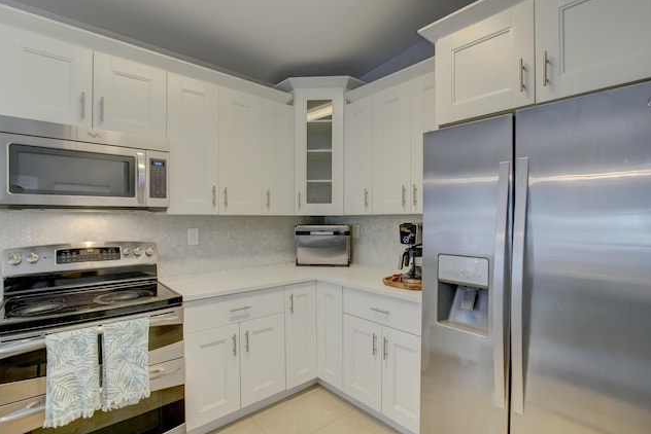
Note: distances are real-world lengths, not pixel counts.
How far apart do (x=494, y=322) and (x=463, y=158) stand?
0.66 m

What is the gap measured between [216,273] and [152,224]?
0.57 metres

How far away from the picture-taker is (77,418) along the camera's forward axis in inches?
53.6

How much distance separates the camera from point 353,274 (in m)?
2.35

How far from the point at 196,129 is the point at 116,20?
2.72ft

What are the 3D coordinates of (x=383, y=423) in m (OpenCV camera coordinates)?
(0.36, 1.27, 1.97)

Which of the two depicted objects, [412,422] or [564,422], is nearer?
[564,422]

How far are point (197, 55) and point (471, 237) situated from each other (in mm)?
2351

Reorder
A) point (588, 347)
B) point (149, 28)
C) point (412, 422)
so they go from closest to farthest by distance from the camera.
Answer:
1. point (588, 347)
2. point (412, 422)
3. point (149, 28)

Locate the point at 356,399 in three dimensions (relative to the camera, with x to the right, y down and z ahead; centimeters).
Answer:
(20, 117, 206)

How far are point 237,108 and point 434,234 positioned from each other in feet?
5.25

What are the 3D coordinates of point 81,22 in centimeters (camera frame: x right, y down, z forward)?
(-154, -124, 205)

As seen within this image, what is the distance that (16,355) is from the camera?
4.12 feet

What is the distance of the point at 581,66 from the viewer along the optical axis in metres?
1.15

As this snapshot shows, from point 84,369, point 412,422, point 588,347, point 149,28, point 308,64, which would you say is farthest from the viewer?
point 308,64

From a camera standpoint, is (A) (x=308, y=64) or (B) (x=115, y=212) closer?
(B) (x=115, y=212)

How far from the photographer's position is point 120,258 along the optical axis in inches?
75.5

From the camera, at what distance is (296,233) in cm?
270

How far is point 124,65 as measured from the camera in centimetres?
178

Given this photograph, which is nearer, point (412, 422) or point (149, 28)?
point (412, 422)

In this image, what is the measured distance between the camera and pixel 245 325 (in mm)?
1969

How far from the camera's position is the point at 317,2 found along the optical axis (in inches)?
74.0

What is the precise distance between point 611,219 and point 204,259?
7.51 feet
